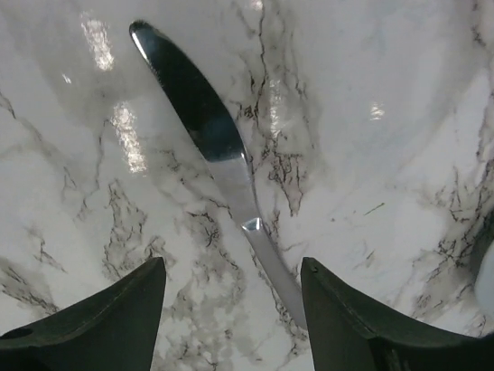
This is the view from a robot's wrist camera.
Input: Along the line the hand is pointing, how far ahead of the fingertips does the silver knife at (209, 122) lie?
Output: Approximately 6.3 centimeters.
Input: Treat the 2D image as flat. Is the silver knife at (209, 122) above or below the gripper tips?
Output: Above.
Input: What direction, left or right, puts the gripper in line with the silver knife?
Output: Left.
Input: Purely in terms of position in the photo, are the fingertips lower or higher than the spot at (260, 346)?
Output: Higher.
